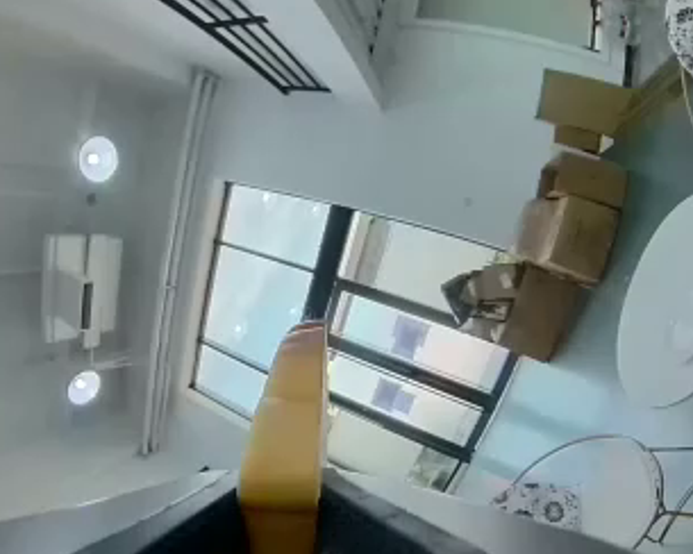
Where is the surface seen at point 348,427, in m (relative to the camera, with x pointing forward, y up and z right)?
(4.542, -2.099, 0.079)

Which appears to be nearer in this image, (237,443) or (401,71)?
(401,71)

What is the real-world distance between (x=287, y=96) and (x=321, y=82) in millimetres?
605

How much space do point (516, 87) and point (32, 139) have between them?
18.394 ft

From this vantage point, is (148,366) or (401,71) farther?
(148,366)

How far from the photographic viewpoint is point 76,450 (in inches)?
162.24

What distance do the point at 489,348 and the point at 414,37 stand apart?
3743 millimetres

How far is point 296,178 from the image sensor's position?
4288mm

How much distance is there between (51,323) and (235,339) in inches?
103.94

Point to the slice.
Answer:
(285, 473)

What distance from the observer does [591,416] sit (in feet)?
10.961

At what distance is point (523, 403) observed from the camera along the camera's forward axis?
3743mm

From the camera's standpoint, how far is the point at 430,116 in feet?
12.314

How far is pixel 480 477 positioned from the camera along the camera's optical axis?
3904 millimetres

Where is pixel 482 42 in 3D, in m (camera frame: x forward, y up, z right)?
(3.507, 2.641, 1.614)

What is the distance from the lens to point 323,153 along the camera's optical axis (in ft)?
13.587

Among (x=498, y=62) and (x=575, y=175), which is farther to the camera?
(x=498, y=62)

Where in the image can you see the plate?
(691, 319)

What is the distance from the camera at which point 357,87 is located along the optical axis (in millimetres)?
3310
